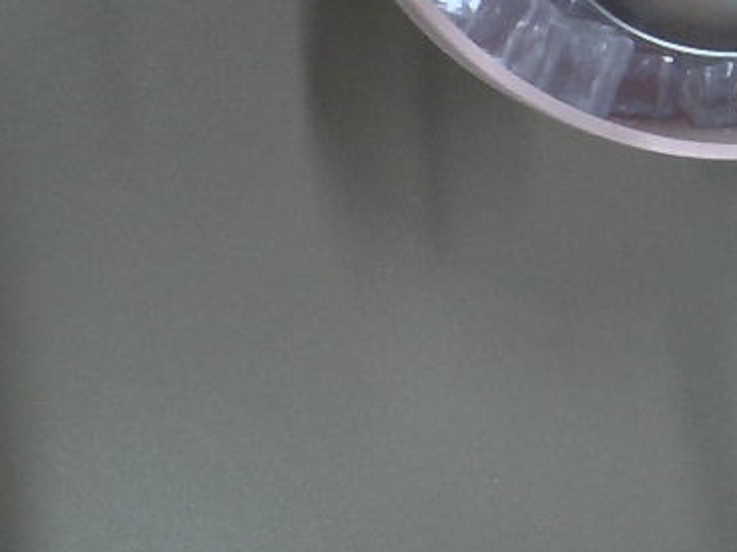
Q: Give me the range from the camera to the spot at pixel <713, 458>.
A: 13.1 inches.
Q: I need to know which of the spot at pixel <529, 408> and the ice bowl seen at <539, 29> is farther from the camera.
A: The spot at pixel <529, 408>.
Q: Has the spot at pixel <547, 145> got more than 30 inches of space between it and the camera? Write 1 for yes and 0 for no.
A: 0
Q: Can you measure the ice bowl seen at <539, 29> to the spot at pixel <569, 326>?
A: 4.5 inches.
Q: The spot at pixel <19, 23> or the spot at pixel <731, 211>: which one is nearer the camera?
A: The spot at pixel <19, 23>.
